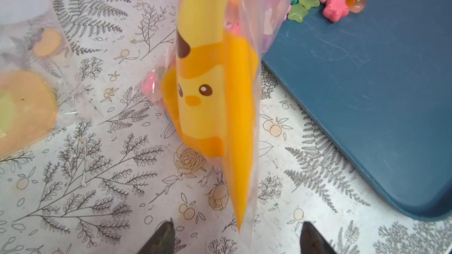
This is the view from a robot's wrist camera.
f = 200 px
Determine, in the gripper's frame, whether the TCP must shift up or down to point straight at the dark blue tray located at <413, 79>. Move up.
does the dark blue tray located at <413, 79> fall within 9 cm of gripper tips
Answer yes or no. no
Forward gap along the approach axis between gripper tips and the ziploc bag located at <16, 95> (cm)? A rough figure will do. About 11 cm along the axis.
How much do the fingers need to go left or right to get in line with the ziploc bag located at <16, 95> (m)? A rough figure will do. I'd say 0.20 m to the left.
